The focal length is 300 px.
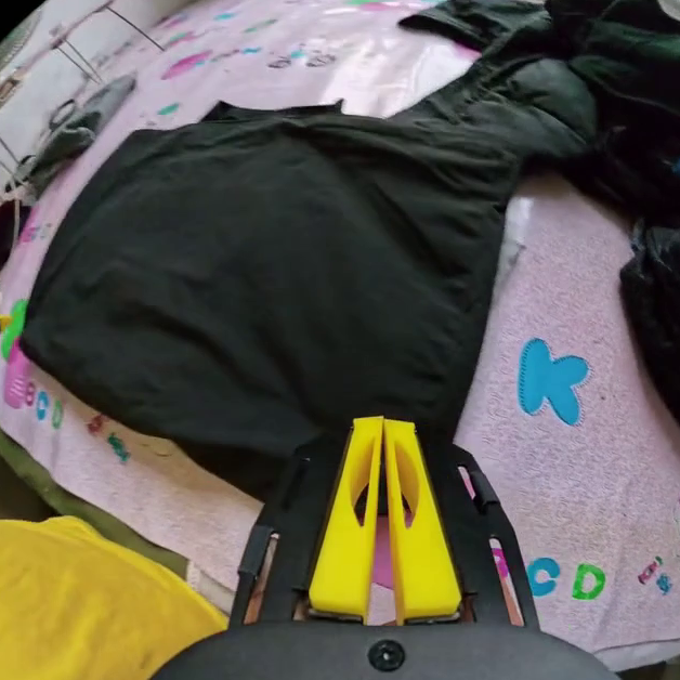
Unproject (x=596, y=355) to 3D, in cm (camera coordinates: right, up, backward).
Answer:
(23.0, 0.0, -21.4)

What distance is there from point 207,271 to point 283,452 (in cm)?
16.3

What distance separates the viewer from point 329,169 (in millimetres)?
269

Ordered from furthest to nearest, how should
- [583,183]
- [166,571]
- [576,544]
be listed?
[583,183]
[166,571]
[576,544]

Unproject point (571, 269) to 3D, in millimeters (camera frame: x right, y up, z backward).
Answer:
(216, 82, -240)

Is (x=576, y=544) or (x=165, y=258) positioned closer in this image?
(x=576, y=544)

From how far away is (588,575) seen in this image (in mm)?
150

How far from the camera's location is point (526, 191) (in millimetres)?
266

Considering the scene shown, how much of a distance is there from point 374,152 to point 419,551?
0.300 m

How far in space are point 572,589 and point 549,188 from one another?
1.330 ft

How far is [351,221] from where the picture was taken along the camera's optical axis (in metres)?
0.243

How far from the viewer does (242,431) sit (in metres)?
0.205

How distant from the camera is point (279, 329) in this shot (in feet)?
0.736

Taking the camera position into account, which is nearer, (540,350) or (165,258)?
(540,350)

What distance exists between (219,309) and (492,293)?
8.25 inches

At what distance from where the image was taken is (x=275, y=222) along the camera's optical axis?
25.2cm

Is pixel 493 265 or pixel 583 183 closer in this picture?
pixel 493 265

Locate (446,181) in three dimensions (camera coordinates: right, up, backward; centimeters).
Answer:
(8.4, 13.8, -23.6)

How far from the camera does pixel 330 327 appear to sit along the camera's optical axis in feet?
0.711

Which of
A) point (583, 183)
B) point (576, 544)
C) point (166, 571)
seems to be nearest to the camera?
point (576, 544)

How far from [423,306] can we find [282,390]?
117 mm

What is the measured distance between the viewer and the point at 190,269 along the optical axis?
25.5cm

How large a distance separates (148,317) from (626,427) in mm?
448
